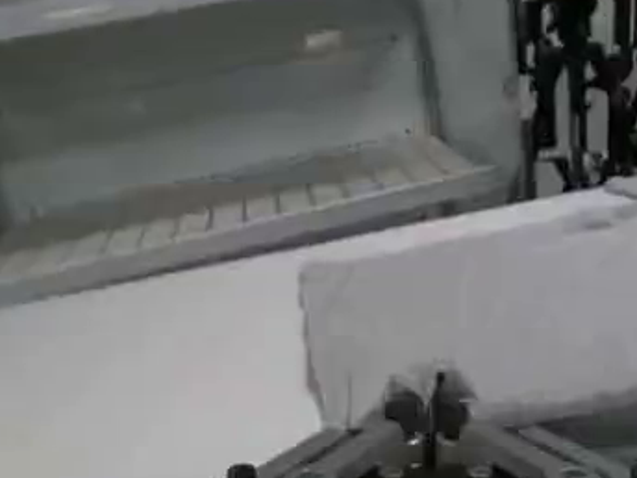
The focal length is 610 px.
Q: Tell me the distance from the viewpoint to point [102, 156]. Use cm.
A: 131.0 cm
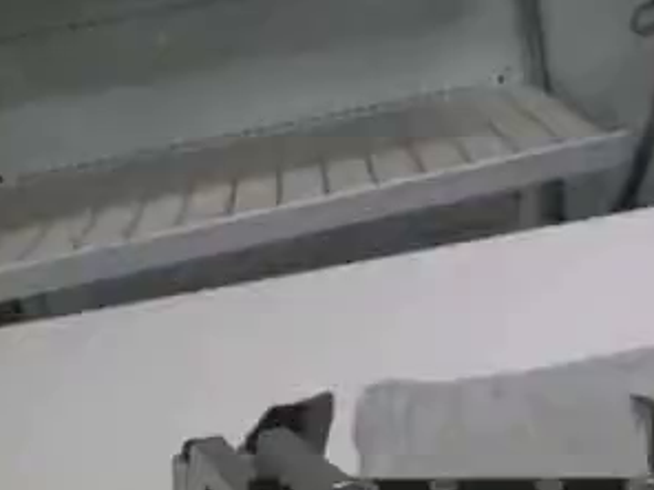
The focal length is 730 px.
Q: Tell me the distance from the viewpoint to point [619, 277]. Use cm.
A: 42.0 cm
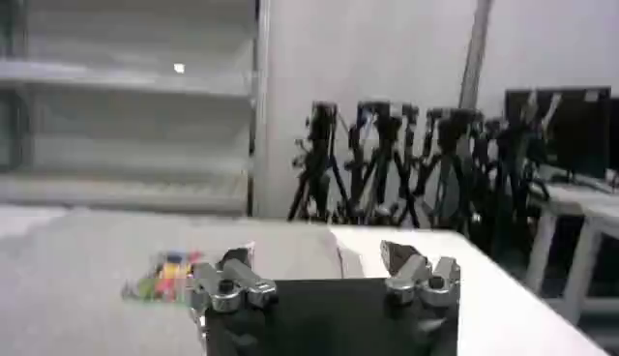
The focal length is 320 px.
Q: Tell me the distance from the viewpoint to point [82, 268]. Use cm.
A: 46.8 cm
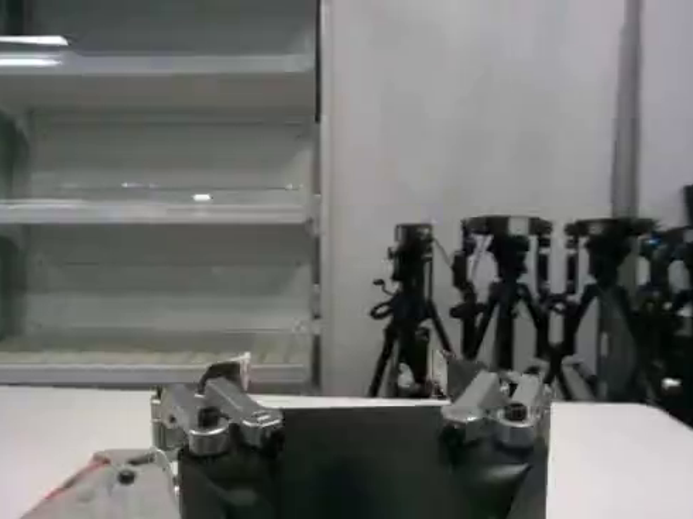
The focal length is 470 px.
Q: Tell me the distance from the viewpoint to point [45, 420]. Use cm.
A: 58.8 cm
